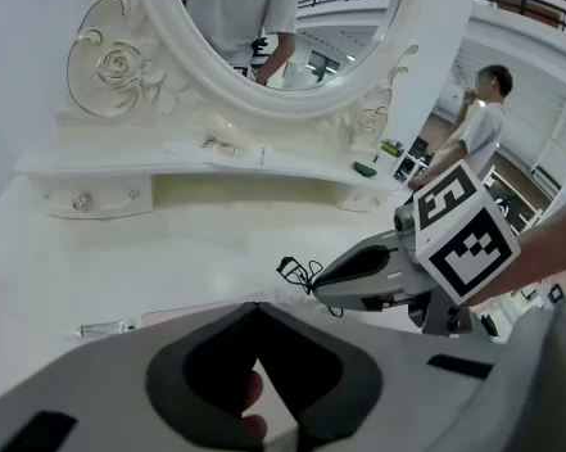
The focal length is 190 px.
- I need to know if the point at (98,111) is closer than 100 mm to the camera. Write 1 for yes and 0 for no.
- 0
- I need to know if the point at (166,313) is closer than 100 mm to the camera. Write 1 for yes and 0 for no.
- 0
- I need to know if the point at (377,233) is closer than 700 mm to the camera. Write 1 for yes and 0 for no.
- 1
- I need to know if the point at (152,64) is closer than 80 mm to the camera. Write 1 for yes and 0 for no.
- 0
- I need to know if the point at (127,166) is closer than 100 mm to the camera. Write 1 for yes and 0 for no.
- 0
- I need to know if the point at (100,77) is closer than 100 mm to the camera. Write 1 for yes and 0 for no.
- 0
